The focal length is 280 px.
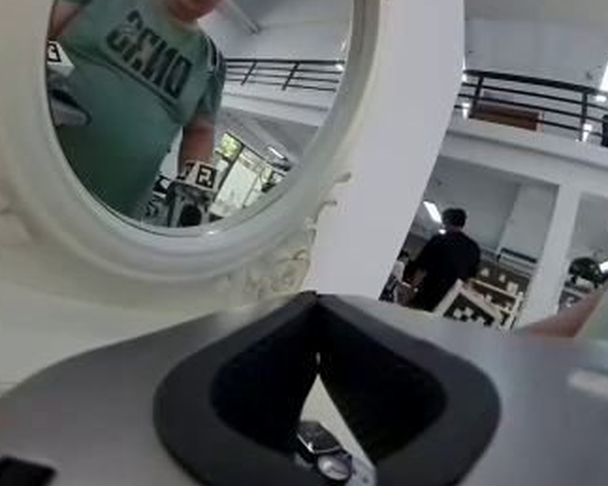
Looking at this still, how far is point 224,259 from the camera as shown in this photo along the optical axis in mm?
396

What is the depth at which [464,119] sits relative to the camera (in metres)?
2.86

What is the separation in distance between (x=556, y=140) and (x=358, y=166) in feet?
10.42

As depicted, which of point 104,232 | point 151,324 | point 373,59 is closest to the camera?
point 104,232

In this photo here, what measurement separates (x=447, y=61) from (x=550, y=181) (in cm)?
246.1

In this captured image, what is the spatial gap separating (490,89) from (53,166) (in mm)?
4221

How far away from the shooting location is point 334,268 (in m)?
0.71

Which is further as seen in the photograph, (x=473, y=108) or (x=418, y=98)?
(x=473, y=108)

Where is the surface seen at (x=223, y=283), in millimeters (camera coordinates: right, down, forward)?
(-120, 63, 433)

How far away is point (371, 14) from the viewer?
41.6cm

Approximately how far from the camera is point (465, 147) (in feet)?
9.46

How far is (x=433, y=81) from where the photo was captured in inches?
32.74

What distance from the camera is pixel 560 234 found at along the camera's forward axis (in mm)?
2271

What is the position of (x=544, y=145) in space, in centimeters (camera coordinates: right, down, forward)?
(256.8, -85.1, 234.9)

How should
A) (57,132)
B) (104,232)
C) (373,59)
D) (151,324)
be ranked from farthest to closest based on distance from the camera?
(373,59) > (151,324) > (104,232) > (57,132)

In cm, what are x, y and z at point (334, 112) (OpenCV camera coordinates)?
(5.9, -24.8, 50.2)

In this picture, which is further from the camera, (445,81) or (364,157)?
(445,81)

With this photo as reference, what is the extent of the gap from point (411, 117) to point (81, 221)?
2.701 feet

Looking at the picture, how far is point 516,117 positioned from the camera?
8.896 feet

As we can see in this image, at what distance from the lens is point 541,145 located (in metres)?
2.37

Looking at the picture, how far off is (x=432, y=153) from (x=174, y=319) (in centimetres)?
113.3

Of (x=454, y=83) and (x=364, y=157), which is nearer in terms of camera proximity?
(x=364, y=157)
